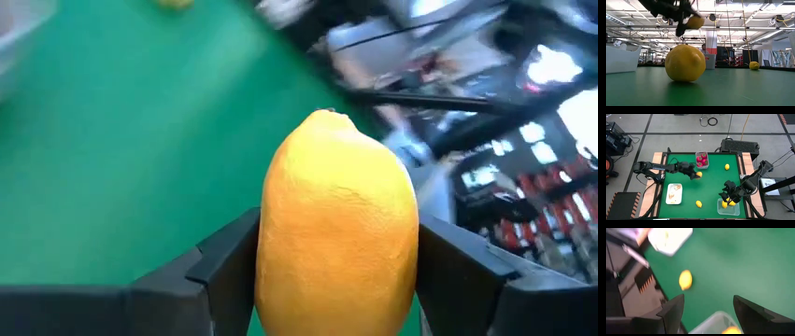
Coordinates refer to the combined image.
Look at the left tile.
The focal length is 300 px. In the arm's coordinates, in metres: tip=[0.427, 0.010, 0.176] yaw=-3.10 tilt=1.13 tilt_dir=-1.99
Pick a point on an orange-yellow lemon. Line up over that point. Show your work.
Orange-yellow lemon: at (338, 225)
Where the gripper would land: (146, 297)
Gap right in the image ~ -0.024 m (measured in the arm's xy plane; from this camera angle, the point appears right of the landing spot)
Gap up in the image ~ -0.016 m (measured in the arm's xy plane; from this camera angle, the point appears above the landing spot)
Image right, in the arm's axes = (cos(yaw), sin(yaw)) = (cos(-3.10), sin(-3.10)) = (-0.999, -0.042)
Image up, in the arm's axes = (-sin(yaw), cos(yaw)) = (0.042, -0.999)
Move = gap right * image right + gap up * image up = -0.024 * (-0.999, -0.042) + (-0.016) * (0.042, -0.999) = (0.023, 0.017) m
Goal = tip + move = (0.427, 0.010) + (0.023, 0.017) = (0.450, 0.027) m
Length of the move = sqrt(0.023**2 + 0.017**2) = 0.029 m
Lined up to begin with (within 0.02 m)? 0.029 >= 0.02, so no
